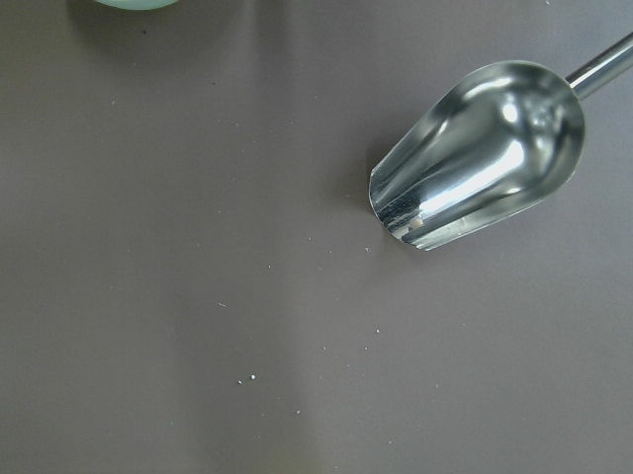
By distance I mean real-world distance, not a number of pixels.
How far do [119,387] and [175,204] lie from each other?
15.0cm

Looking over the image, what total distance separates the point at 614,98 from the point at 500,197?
0.387 feet

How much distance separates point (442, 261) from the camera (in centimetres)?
34.5

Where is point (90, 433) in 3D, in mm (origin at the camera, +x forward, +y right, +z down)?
(358, -178, 155)

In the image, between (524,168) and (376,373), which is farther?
(376,373)

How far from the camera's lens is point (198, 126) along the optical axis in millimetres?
345

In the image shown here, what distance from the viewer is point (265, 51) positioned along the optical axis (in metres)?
0.34

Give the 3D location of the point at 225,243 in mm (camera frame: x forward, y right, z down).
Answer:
(349, -71, 6)

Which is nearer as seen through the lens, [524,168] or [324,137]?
[524,168]

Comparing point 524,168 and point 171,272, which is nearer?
point 524,168

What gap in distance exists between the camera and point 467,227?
12.94 inches

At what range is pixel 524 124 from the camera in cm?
31.2

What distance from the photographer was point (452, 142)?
0.32m

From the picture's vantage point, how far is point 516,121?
312 mm

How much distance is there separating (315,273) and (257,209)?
2.55 inches

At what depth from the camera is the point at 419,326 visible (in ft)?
1.14

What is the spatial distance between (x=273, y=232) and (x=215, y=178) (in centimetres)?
6.0

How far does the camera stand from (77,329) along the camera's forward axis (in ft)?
1.16

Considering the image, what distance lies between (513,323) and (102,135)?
34.3 cm

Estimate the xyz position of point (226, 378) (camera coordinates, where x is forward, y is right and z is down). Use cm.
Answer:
(35.4, -7.0, 11.1)

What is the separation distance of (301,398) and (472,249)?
17.3 cm
